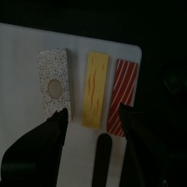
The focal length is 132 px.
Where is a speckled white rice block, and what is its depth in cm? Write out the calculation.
Pixel: (54, 80)
Endpoints: (41, 87), (70, 84)
Size in pixels = sqrt((70 - 41)**2 + (87 - 84)**2) = 29 px
Real size ~ 3.6 cm
Distance from the camera = focal length * real size / size in pixels = 132 * 3.6 / 29 = 16.4 cm
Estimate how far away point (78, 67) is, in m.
0.172
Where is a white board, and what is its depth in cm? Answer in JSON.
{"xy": [13, 57], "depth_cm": 17.7}
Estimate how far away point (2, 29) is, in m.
0.172
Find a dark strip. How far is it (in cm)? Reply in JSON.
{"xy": [102, 161], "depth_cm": 19.6}
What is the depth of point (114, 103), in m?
0.168
